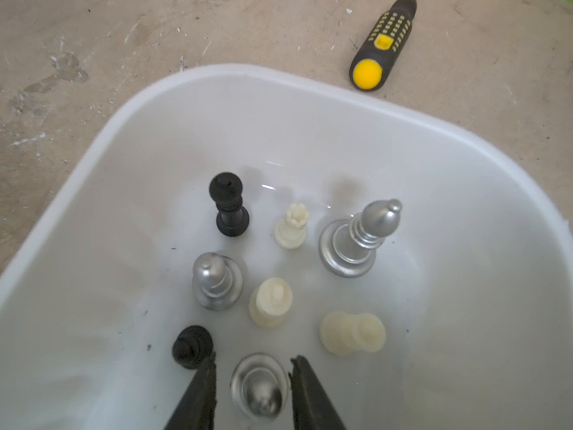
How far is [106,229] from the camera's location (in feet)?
0.310

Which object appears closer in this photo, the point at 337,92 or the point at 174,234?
the point at 337,92

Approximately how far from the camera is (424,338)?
13.2 centimetres

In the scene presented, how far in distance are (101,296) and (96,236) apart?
0.029 metres

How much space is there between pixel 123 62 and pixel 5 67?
0.085 metres

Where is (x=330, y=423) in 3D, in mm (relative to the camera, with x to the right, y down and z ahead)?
(10, 48, 66)

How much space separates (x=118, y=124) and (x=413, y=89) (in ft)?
0.665

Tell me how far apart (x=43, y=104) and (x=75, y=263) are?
0.149 metres

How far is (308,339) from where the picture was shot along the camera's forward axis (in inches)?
5.16

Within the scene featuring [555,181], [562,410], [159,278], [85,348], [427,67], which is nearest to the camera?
[562,410]

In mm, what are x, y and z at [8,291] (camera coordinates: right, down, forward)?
(-78, 20, 64)

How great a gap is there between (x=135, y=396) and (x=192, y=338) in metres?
0.037

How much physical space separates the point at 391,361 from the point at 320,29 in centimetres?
22.7

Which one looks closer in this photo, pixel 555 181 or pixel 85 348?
pixel 85 348

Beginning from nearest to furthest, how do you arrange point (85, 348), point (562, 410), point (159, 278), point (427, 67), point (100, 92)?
point (562, 410), point (85, 348), point (159, 278), point (100, 92), point (427, 67)

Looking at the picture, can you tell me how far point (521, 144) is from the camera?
0.204 meters

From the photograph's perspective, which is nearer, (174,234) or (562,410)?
(562,410)

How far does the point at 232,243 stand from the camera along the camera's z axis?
5.60 inches

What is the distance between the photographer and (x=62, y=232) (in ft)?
0.247

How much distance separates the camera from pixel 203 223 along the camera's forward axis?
144mm

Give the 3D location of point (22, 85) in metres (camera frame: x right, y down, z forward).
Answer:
(-0.187, -0.086, 0.165)

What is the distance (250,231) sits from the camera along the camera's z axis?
14.6cm

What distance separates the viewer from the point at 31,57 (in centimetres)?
17.5
